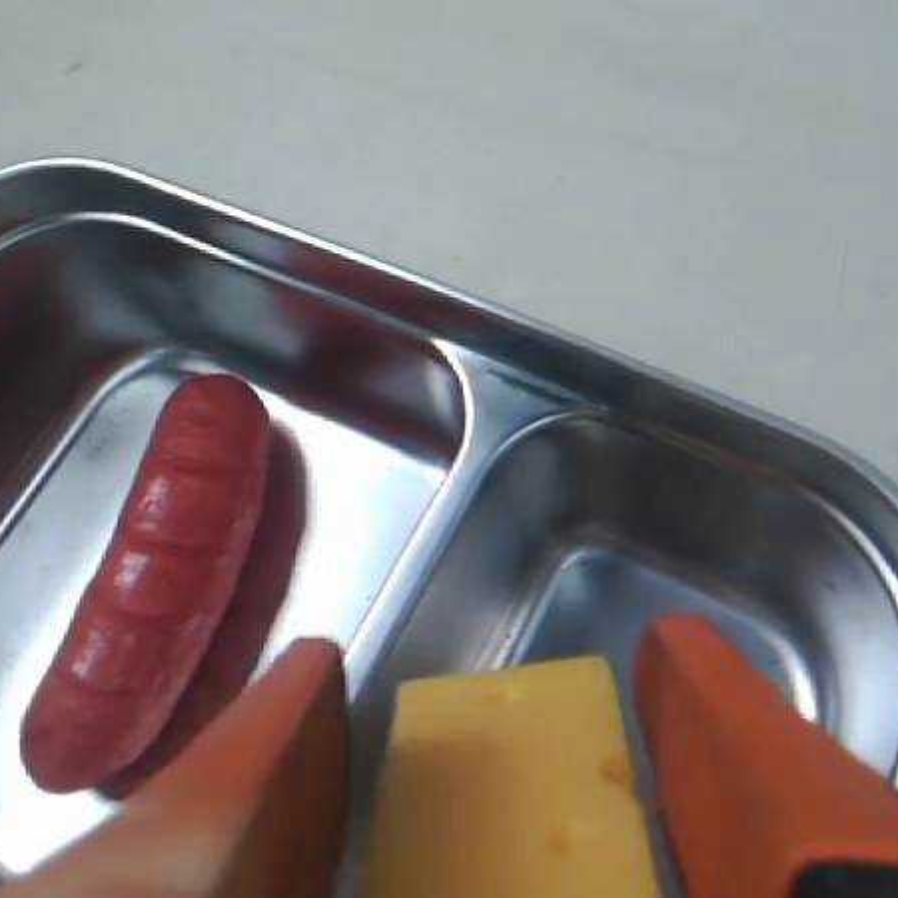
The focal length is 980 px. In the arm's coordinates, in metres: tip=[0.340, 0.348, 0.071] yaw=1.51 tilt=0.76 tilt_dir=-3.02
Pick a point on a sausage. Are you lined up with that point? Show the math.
Sausage: at (162, 587)
Going straight down, the gripper lands at: (562, 763)
Gap right in the picture ≈ -0.081 m
Gap up in the picture ≈ 0.032 m
Picture right, in the arm's axes = (cos(yaw), sin(yaw)) = (cos(1.51), sin(1.51)) = (0.061, 0.998)
Picture up, in the arm's axes = (-sin(yaw), cos(yaw)) = (-0.998, 0.061)
Move = gap right × picture right + gap up × picture up = -0.081 × (0.061, 0.998) + 0.032 × (-0.998, 0.061) = (-0.037, -0.079) m
New position = tip + move = (0.340, 0.348) + (-0.037, -0.079) = (0.303, 0.269) m
Distance to move = √((-0.037)² + (-0.079)²) = 0.087 m
Lined up (within 0.02 m)? 0.087 ≥ 0.02, so no
